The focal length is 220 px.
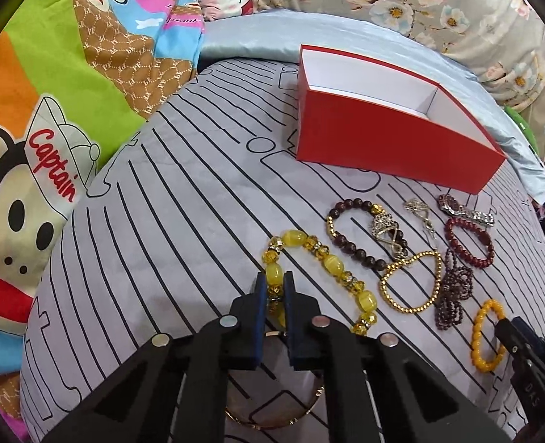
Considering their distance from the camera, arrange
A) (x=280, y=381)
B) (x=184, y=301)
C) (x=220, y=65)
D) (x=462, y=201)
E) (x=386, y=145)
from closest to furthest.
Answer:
(x=280, y=381) → (x=184, y=301) → (x=386, y=145) → (x=462, y=201) → (x=220, y=65)

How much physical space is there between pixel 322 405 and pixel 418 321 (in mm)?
83

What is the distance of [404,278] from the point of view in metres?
0.132

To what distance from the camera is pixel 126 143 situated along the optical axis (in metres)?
0.191

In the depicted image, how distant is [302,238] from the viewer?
0.470 feet

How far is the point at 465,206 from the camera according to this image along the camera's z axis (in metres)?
0.172

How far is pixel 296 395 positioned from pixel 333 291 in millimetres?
67

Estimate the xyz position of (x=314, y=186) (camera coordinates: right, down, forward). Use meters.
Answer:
(0.033, -0.027, 0.169)

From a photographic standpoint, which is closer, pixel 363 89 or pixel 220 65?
pixel 363 89

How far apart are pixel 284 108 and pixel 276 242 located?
6.80 inches

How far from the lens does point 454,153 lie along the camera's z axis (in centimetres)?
14.4

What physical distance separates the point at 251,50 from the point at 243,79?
0.344 ft

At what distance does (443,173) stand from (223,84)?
0.297 m

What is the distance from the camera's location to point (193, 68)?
323 millimetres

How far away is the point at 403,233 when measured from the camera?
0.152 metres

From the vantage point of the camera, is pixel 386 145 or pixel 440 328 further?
pixel 386 145

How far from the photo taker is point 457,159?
5.85 inches

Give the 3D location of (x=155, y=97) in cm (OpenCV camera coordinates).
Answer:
(-20.0, -21.1, 29.9)

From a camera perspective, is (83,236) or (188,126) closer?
(83,236)

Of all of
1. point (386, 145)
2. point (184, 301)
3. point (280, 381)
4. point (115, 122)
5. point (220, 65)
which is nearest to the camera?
point (280, 381)

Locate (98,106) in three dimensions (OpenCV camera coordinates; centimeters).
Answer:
(-20.8, -13.7, 17.8)

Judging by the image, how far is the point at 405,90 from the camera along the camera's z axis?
254 mm

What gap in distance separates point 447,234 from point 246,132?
8.23 inches
